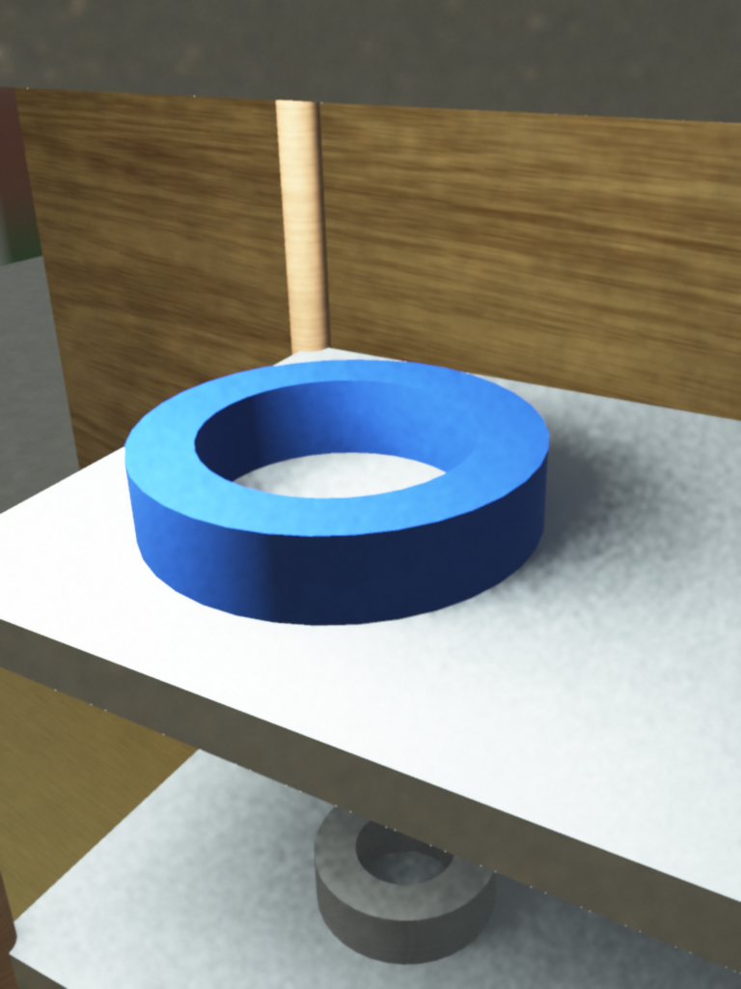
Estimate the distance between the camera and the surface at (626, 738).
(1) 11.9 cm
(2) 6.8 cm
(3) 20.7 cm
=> (3)
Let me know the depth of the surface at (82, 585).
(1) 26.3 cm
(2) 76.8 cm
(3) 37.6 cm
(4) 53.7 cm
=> (1)
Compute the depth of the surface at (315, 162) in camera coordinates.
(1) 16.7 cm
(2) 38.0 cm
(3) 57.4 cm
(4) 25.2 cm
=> (2)
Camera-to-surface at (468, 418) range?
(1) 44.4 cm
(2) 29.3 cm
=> (2)
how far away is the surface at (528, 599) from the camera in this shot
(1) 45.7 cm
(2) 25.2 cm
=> (2)
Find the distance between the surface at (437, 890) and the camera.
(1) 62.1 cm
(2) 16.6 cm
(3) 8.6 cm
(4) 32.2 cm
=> (4)
